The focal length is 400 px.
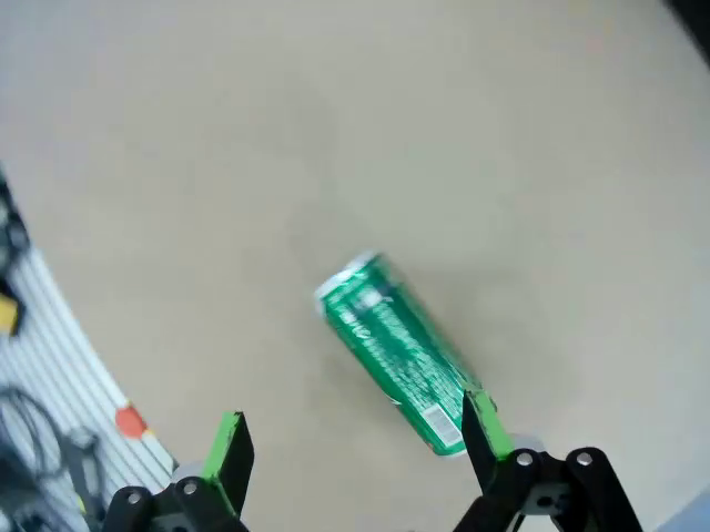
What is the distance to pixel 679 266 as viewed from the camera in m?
0.24

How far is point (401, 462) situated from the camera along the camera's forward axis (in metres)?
0.28

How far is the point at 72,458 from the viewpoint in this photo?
0.44 metres

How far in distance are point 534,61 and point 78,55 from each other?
1.272 ft

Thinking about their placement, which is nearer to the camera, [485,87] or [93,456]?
[485,87]

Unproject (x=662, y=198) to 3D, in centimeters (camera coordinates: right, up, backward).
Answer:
(23.8, 5.8, -24.0)

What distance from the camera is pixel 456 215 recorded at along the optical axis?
259 mm

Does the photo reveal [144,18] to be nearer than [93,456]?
Yes

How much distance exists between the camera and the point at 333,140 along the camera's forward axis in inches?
10.26

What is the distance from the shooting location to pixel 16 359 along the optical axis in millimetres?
480

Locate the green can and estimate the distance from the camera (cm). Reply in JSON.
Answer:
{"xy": [401, 354], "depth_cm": 22.2}

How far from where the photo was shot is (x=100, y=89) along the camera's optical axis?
10.71 inches

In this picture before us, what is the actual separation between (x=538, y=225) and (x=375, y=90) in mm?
145

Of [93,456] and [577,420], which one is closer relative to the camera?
[577,420]

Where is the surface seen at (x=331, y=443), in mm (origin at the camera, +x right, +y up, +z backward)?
(-16, -130, -289)

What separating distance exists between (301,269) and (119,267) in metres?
0.15

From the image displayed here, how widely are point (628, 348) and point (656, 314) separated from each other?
3.6 cm

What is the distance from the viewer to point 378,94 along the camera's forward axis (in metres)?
0.25
